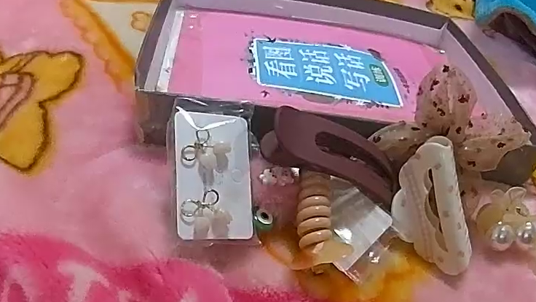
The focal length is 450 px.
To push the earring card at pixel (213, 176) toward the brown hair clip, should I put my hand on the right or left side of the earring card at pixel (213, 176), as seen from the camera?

left

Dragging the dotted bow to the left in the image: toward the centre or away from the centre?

toward the centre

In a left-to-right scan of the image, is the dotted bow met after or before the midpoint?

after

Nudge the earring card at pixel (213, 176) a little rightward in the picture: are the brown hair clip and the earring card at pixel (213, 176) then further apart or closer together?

closer together

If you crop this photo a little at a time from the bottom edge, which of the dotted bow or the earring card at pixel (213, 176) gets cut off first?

the earring card

